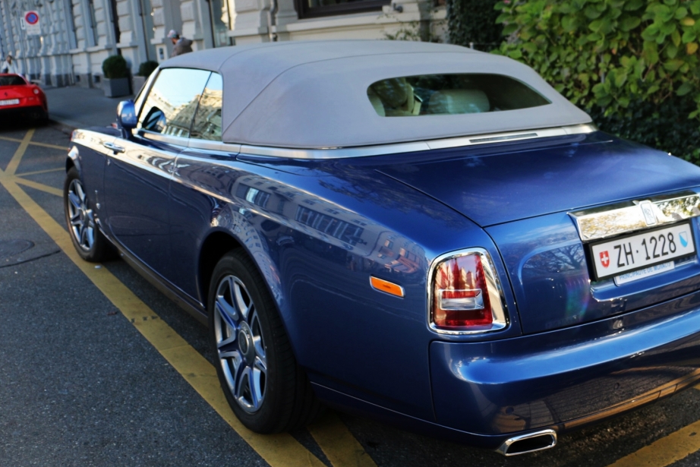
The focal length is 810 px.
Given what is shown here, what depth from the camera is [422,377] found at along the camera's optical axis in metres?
2.47

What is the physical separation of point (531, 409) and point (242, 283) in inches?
50.7

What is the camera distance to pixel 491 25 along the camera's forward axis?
10721mm

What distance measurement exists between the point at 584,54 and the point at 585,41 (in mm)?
190

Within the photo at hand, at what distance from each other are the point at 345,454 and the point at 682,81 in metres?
5.36

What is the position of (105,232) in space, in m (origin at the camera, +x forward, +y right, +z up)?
(5.24, -1.57, 0.01)

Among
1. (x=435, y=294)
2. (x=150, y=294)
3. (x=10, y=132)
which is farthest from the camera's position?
(x=10, y=132)

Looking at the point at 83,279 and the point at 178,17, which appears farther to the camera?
the point at 178,17

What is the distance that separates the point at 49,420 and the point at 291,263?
4.90ft

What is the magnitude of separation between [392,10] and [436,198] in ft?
36.7

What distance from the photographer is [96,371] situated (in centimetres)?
410

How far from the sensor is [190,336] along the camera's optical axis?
14.9ft

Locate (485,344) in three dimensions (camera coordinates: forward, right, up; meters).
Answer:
(2.41, 0.41, -0.33)

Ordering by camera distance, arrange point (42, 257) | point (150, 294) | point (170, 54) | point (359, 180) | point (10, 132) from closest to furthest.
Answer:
point (359, 180) < point (150, 294) < point (42, 257) < point (10, 132) < point (170, 54)

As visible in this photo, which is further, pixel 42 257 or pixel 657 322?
pixel 42 257

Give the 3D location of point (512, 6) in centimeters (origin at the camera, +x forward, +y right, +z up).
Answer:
(845, 171, 239)

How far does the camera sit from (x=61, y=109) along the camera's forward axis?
2147 cm

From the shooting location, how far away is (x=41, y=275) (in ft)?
19.3

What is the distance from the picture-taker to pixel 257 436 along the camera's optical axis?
11.0ft

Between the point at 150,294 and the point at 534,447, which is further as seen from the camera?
the point at 150,294

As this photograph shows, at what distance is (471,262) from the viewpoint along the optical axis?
7.96ft

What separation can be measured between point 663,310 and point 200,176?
6.58ft

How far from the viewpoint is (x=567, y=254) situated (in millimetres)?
2517
